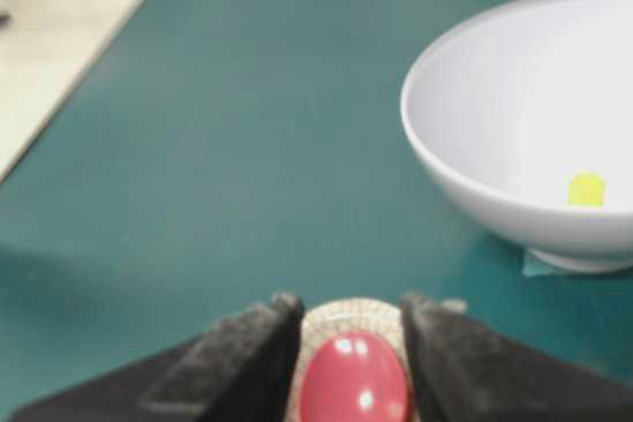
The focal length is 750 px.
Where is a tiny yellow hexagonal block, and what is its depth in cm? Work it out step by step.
Pixel: (588, 185)
Edge pixels: (569, 189), (604, 189)
Apparent span = 604 - 569 = 35 px
True span ≈ 1.4 cm
Distance from the camera = focal length · true span / apparent span = 750 · 1.4 / 35 = 30.0 cm
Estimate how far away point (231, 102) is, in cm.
45.8
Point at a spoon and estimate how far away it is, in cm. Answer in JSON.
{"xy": [354, 385], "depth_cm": 27.1}
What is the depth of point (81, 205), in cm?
40.6
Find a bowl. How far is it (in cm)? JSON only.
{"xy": [574, 121], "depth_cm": 35.7}
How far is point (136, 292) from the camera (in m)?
0.351
